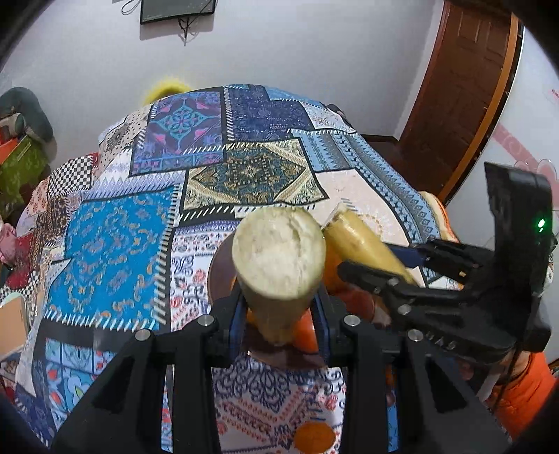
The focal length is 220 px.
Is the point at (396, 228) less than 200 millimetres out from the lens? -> No.
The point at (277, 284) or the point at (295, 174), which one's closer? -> The point at (277, 284) is the nearer one.
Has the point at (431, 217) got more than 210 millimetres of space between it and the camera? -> Yes.
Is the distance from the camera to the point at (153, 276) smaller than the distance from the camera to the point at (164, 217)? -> Yes.
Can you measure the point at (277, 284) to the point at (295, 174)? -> I'd say 340 millimetres.
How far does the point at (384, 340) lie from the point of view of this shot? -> Roughly 66 millimetres from the viewpoint.
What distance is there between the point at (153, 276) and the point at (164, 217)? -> It comes to 112 millimetres.
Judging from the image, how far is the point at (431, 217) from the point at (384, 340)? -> Close to 337 millimetres.
